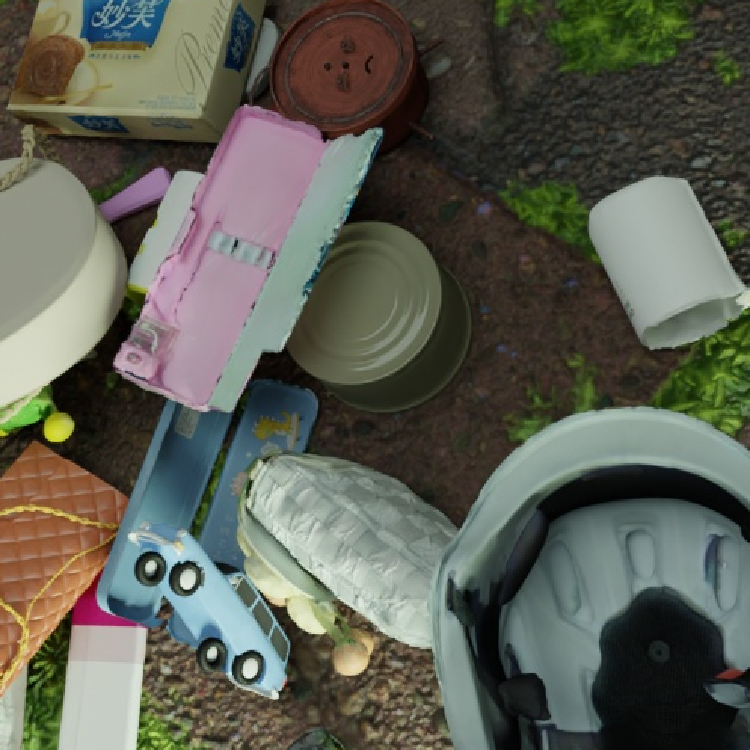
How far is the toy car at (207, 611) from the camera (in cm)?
95.9
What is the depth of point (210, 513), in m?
1.014
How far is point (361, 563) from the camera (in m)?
0.880
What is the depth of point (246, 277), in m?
0.973
